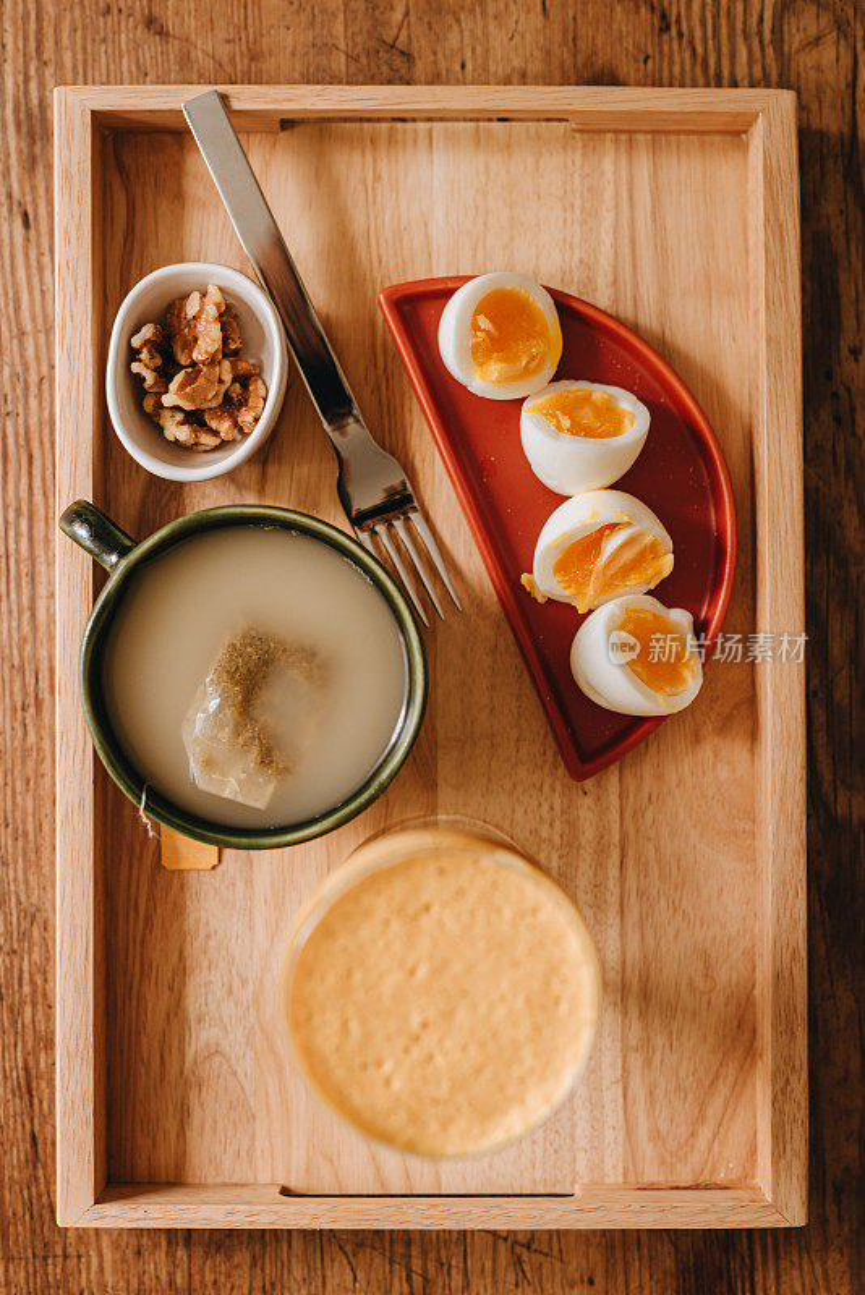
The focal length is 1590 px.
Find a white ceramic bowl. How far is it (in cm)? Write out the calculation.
Position in the image: (253, 348)
Opposite edges: (166, 476), (219, 266)
Apparent size = √((219 − 166)² + (476 − 266)²) = 217 px
Actual size ≈ 7.6 cm
Distance = focal length × actual size ÷ apparent size = 1590 × 7.6 ÷ 217 = 55.7 cm
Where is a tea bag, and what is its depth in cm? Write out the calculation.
Position in the image: (251, 716)
Opposite edges: (221, 795), (282, 640)
Apparent size = √((282 − 221)² + (795 − 640)²) = 167 px
Actual size ≈ 5.4 cm
Distance = focal length × actual size ÷ apparent size = 1590 × 5.4 ÷ 167 = 51.4 cm
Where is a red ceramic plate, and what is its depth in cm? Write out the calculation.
Position in the image: (525, 505)
Opposite edges: (452, 277), (656, 724)
Apparent size = √((656 − 452)² + (724 − 277)²) = 491 px
Actual size ≈ 17.8 cm
Distance = focal length × actual size ÷ apparent size = 1590 × 17.8 ÷ 491 = 57.6 cm
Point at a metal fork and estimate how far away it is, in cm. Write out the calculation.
Position in the image: (319, 368)
Opposite edges: (198, 96), (441, 615)
Apparent size = √((441 − 198)² + (615 − 96)²) = 573 px
Actual size ≈ 20.3 cm
Distance = focal length × actual size ÷ apparent size = 1590 × 20.3 ÷ 573 = 56.3 cm
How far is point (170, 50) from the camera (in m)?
0.612
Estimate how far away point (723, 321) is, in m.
0.584
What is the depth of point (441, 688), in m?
0.578
